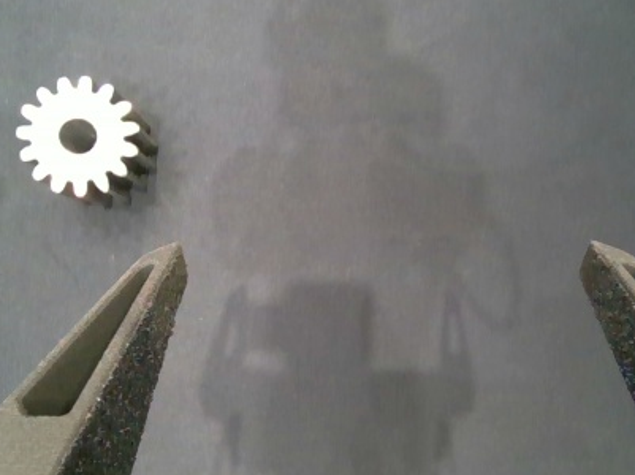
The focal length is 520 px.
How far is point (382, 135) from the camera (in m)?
0.257
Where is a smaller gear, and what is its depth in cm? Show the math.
Location: (92, 148)
Edges: (40, 180), (125, 102)
Size in pixels = sqrt((125 - 40)^2 + (180 - 102)^2) = 115 px
Real size: about 4.9 cm
Depth = focal length * real size / size in pixels = 520 * 4.9 / 115 = 22.2 cm
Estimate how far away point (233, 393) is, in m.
0.249
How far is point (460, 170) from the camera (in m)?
0.260
